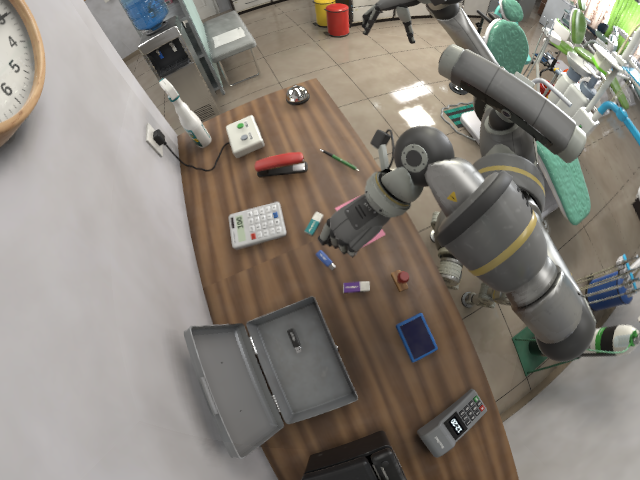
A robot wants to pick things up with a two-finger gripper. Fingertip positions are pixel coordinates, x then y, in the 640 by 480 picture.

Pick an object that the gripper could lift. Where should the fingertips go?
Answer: [[355, 277], [357, 297]]

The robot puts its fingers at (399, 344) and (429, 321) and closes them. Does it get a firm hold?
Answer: Yes

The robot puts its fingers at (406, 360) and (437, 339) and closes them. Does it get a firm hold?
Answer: Yes

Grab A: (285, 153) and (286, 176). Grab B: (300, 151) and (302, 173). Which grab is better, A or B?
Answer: A

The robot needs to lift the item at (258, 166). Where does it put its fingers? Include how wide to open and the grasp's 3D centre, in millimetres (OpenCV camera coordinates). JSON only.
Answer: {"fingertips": [[277, 154], [277, 177]], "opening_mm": 81, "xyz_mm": [-119, -210, 724]}

